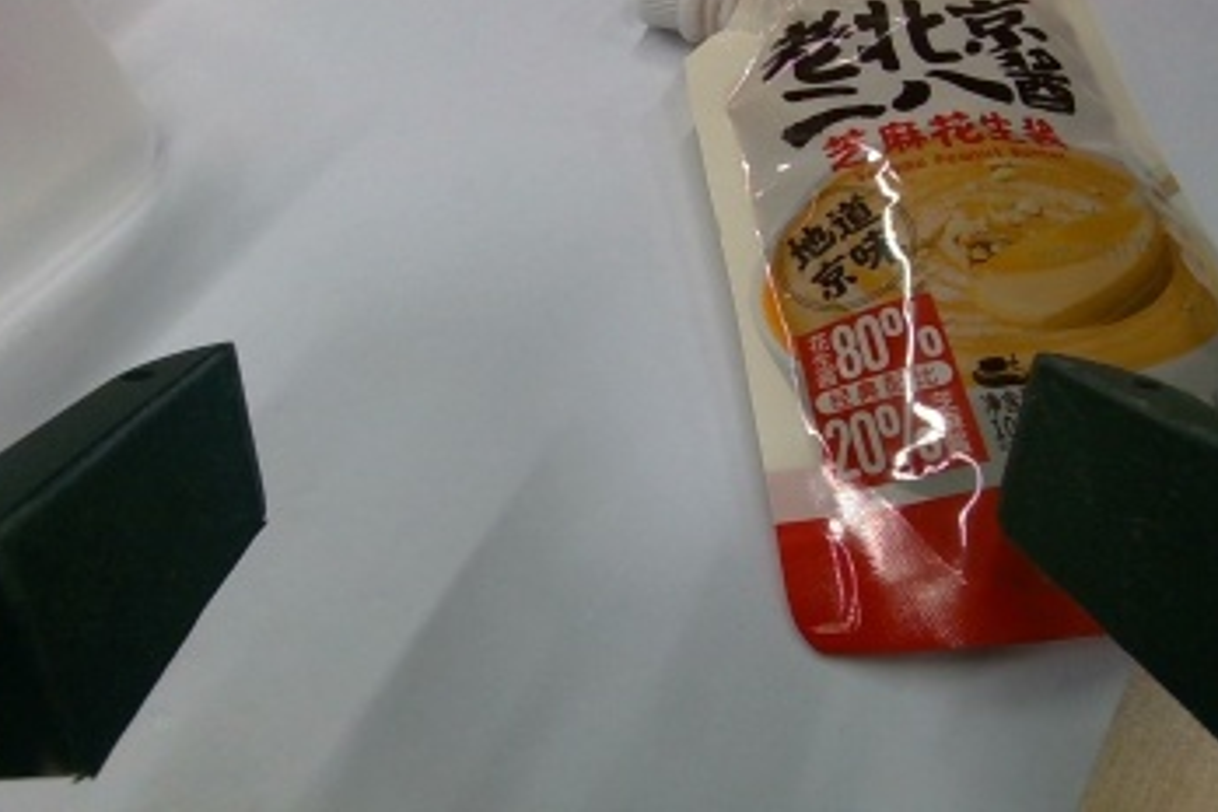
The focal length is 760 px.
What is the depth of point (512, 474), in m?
0.14
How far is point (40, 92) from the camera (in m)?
0.15
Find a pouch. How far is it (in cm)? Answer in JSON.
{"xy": [918, 302], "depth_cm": 12.5}
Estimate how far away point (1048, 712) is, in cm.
11.0
